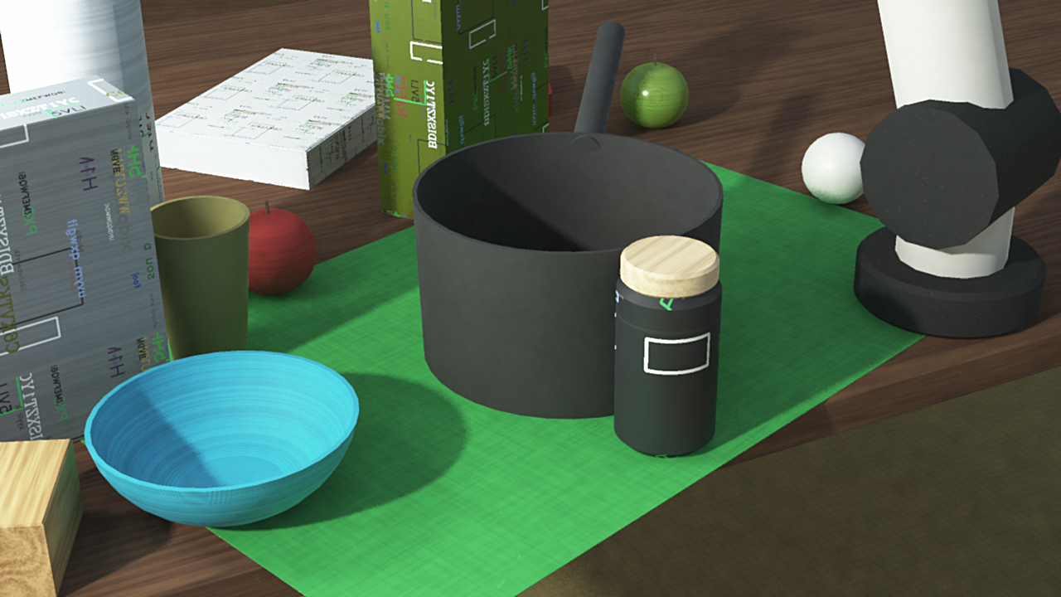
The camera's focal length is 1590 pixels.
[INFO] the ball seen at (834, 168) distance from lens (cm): 124.4
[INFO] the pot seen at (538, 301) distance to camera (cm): 94.8
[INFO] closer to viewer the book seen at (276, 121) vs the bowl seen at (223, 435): bowl
